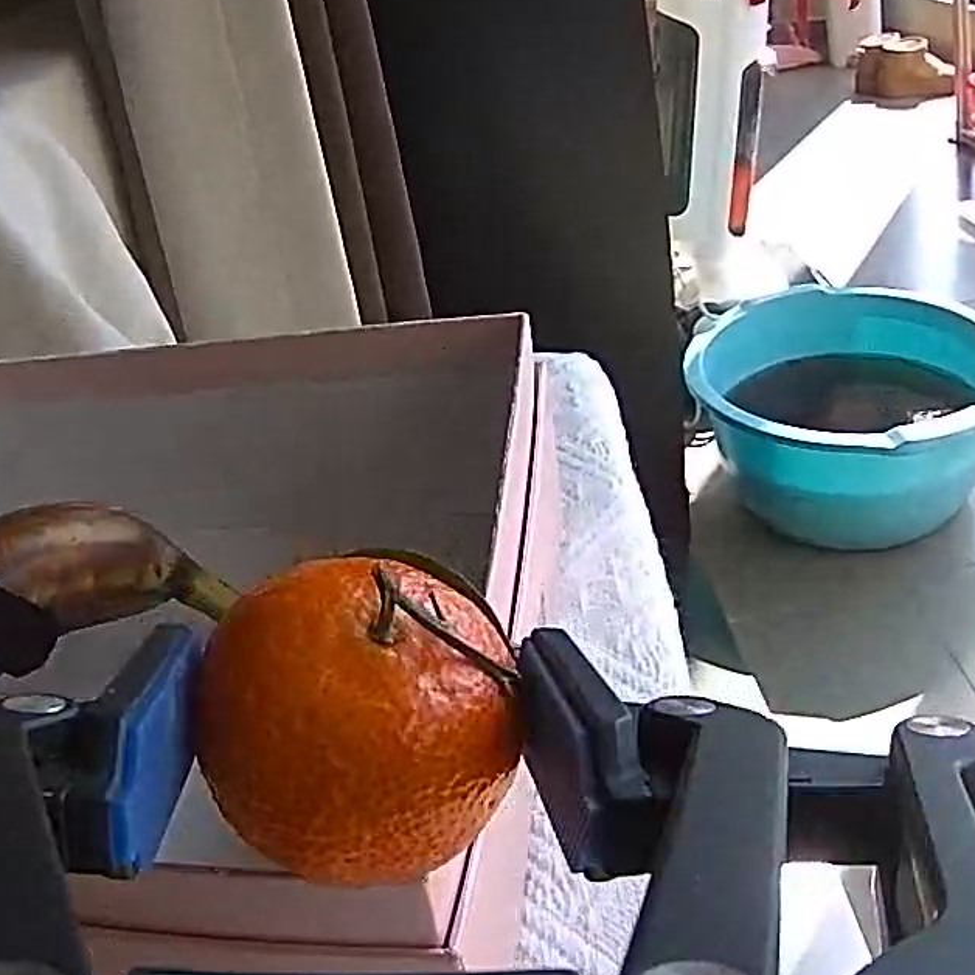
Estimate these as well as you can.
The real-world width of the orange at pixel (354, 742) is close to 0.036 metres.
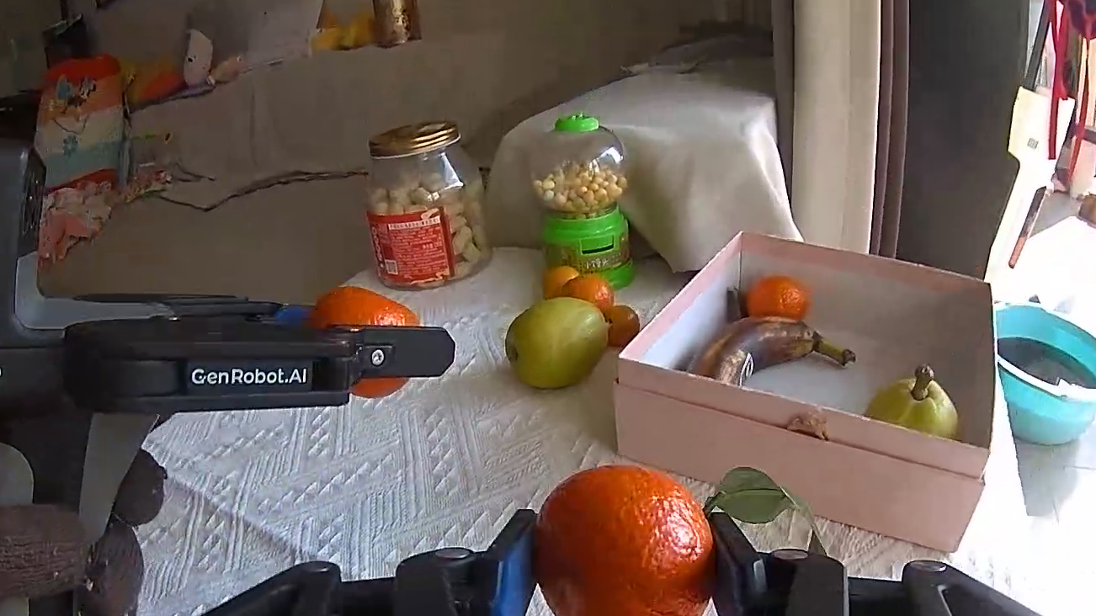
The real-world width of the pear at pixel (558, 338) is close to 0.068 metres.
